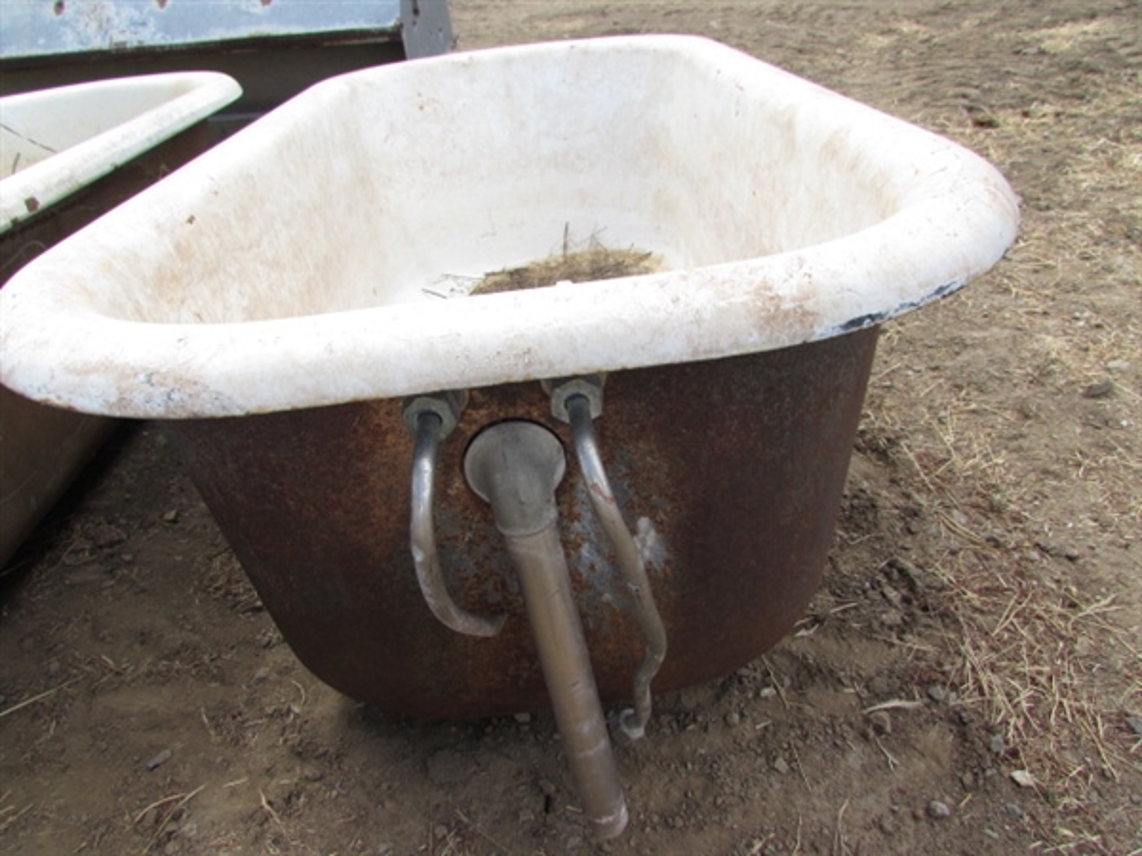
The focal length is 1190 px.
The chrome pipe @ [549, 605] — depth (m)? Return JSON.

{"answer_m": 0.831}

The spot at [651, 425] — depth (m)? Return JSON.

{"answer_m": 0.848}

The spot at [261, 274] — depth (m)? Return JSON.

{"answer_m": 1.220}

The spot at [836, 622] — depth (m)? Return JSON.

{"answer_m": 1.199}

The spot at [695, 455] — depth (m)? Return JSON.

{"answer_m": 0.869}

How far apart, point to point, are the chrome pipe @ [549, 605] and the spot at [261, 274] (m)? Return JSON.

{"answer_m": 0.567}

